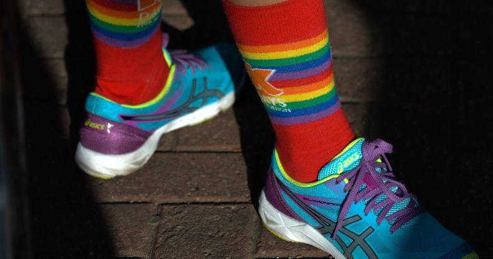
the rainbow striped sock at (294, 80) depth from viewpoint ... 1.02 m
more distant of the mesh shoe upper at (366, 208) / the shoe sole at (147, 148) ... The shoe sole
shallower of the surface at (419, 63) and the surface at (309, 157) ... The surface at (309, 157)
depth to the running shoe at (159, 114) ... 1.28 m
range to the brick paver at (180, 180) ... 1.25 m
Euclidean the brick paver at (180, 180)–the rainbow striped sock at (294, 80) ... 0.29 m
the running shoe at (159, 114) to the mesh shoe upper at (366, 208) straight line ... 0.34 m
